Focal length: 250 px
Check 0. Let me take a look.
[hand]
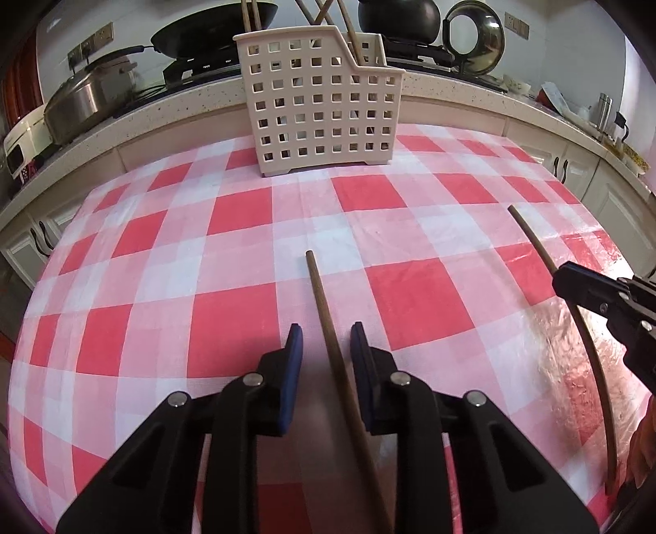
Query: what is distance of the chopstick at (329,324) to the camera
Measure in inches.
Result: 5.3
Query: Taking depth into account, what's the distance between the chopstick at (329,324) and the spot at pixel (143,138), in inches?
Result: 15.7
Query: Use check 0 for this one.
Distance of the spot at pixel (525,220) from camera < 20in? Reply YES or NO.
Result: YES.
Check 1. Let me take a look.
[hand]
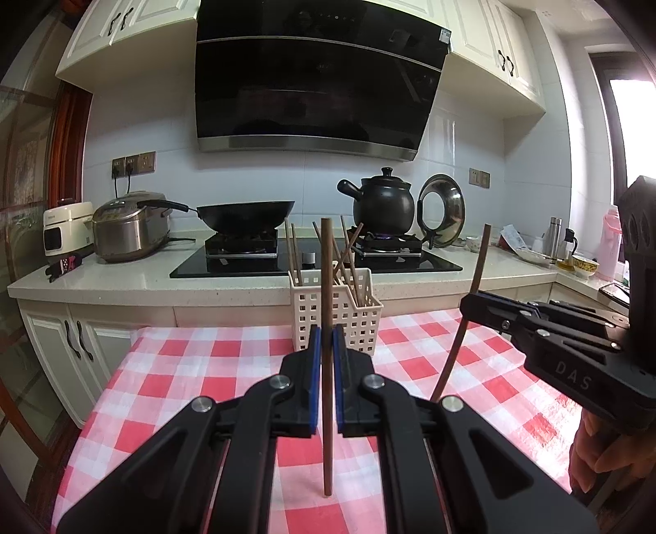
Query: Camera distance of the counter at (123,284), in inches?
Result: 18.1
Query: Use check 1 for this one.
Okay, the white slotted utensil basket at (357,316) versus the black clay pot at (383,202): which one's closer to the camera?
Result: white slotted utensil basket
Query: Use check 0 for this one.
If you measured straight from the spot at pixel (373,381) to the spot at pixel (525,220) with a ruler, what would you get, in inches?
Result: 9.4
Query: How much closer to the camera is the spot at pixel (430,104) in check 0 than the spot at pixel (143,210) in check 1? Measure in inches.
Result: 12.0
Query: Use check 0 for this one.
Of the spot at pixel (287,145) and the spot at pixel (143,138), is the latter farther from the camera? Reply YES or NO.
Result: YES.
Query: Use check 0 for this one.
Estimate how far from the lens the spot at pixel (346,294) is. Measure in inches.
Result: 5.9
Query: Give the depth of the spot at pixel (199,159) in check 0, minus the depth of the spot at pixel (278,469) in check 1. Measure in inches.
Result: 2.9
